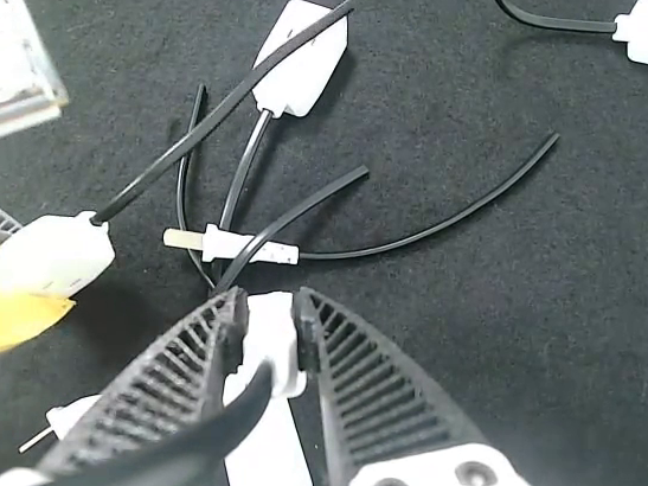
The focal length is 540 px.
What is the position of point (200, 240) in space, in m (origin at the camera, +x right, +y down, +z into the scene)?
(-0.049, -0.001, 0.212)

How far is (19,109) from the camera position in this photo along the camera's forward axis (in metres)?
0.098

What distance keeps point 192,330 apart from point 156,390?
0.067ft

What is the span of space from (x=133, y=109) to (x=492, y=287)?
182mm

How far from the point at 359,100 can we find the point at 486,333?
11.8 centimetres

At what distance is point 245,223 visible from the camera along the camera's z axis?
231 mm

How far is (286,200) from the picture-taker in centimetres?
23.4

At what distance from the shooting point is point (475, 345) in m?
0.208

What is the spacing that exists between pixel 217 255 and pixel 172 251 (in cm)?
2.8

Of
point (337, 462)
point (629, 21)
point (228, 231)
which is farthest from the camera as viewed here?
point (629, 21)

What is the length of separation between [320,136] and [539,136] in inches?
3.79

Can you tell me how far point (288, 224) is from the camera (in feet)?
0.720

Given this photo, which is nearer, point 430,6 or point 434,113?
point 434,113

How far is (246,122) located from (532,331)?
151mm

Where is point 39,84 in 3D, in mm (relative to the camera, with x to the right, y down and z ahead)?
(-53, -30, 99)

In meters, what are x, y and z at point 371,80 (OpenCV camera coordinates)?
(0.022, -0.077, 0.254)

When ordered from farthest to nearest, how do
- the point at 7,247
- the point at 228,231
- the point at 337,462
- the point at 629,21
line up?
the point at 629,21 → the point at 228,231 → the point at 7,247 → the point at 337,462

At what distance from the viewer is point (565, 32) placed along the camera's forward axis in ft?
0.851

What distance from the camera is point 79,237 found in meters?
0.193

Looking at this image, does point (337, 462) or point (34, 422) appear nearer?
point (337, 462)

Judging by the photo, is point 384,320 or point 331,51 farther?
point 331,51

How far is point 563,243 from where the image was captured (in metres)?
0.221

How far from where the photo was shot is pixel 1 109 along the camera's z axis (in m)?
0.097
